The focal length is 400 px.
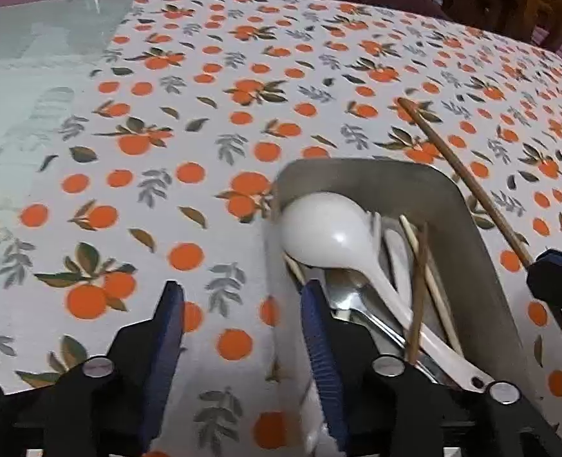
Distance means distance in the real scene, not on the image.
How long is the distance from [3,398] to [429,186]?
25.5 cm

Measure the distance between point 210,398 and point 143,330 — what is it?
11.7cm

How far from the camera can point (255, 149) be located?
31.5cm

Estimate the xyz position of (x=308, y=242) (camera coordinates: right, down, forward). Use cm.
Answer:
(1.6, 0.8, 22.6)

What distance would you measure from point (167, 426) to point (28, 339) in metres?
0.10

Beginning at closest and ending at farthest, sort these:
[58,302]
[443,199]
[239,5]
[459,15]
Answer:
1. [58,302]
2. [443,199]
3. [239,5]
4. [459,15]

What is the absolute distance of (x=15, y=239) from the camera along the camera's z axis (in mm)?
228

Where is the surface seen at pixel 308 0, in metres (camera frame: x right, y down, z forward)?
(0.051, -0.361, 0.556)

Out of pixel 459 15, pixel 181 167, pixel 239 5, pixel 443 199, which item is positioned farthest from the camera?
pixel 459 15

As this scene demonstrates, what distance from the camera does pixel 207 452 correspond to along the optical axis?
0.17 metres

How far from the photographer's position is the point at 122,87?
0.35m

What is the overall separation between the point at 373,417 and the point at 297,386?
0.13 meters

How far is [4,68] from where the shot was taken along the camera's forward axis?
1.193 ft

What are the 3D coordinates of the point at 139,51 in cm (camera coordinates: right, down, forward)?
(-15.9, -19.9, 39.6)

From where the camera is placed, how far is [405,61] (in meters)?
0.46

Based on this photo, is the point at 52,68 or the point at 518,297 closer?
the point at 518,297

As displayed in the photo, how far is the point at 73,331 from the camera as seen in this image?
200mm

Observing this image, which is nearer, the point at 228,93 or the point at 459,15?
the point at 228,93

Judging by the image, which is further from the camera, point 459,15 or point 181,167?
point 459,15

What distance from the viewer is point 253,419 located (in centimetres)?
19.0

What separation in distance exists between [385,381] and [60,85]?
1.349 feet

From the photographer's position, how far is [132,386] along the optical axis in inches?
3.05
